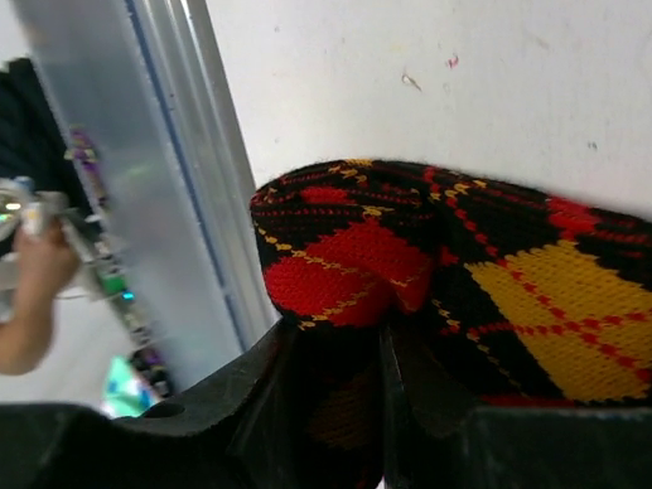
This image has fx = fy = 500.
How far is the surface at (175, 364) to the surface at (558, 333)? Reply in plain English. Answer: Approximately 62.5 cm.
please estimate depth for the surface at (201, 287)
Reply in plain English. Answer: Around 36.5 cm.
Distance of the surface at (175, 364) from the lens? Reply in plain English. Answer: 65.3 cm or so.
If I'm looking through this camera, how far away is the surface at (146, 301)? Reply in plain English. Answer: I'd estimate 64.1 cm.
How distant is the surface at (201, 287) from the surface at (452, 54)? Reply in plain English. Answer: About 29.2 cm.
